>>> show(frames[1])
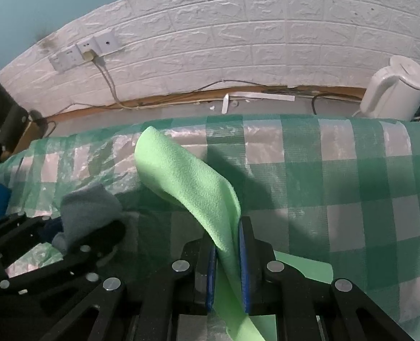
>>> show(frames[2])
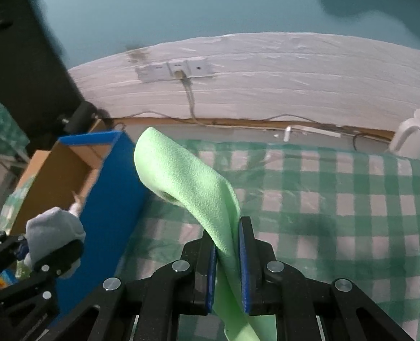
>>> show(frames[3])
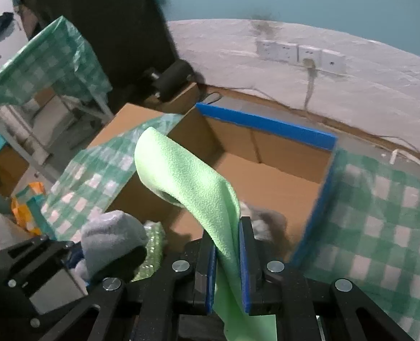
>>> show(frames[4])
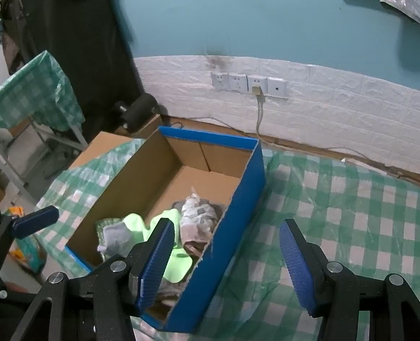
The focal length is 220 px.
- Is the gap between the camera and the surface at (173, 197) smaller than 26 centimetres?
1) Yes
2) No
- 2) No
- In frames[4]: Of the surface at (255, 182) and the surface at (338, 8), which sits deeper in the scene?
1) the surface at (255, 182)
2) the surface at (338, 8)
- 2) the surface at (338, 8)
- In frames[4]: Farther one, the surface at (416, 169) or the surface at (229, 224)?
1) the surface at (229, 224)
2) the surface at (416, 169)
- 2) the surface at (416, 169)
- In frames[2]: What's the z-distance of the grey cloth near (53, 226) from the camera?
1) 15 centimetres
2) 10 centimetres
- 1) 15 centimetres
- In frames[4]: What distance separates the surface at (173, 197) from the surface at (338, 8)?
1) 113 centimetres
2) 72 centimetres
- 2) 72 centimetres
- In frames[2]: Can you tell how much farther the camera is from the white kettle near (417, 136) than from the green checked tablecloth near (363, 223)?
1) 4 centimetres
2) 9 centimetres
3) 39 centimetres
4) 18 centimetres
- 4) 18 centimetres
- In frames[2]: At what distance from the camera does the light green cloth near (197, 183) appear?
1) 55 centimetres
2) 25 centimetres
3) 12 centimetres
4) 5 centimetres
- 3) 12 centimetres
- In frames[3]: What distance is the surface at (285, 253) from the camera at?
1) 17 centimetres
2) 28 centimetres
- 2) 28 centimetres
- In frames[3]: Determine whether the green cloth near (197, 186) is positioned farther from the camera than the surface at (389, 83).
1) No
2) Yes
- 1) No
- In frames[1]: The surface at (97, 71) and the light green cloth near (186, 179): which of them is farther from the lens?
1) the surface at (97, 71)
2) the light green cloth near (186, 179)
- 1) the surface at (97, 71)
